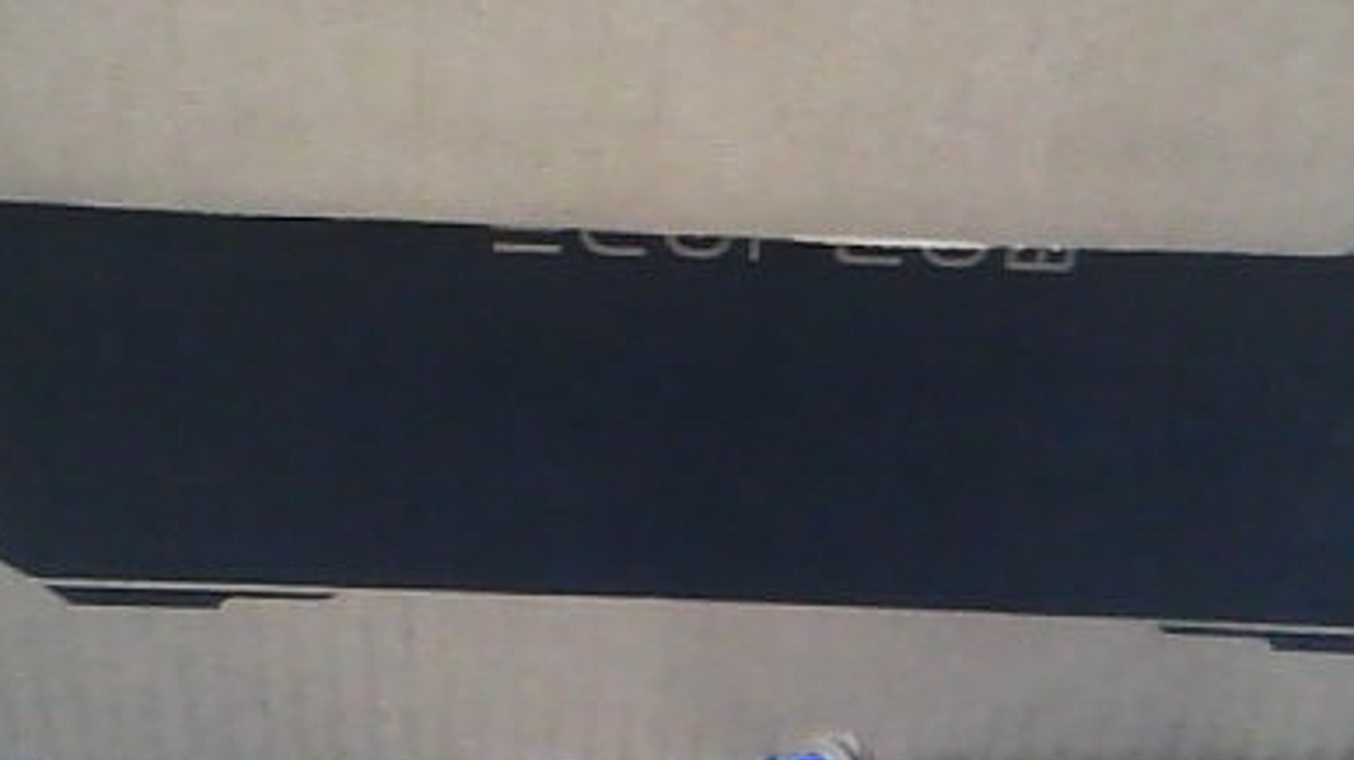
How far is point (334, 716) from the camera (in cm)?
29.4
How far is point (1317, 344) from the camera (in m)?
0.255
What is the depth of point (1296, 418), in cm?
26.1
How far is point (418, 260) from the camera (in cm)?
24.9
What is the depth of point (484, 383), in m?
0.260
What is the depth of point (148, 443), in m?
0.264
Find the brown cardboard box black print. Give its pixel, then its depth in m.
(54, 218), 0.245 m
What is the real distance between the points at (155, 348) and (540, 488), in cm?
6.2
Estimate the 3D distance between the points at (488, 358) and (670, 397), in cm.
2.8
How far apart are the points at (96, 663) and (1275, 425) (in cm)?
19.4
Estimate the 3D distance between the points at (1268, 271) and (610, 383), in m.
0.097
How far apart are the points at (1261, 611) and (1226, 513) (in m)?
0.021
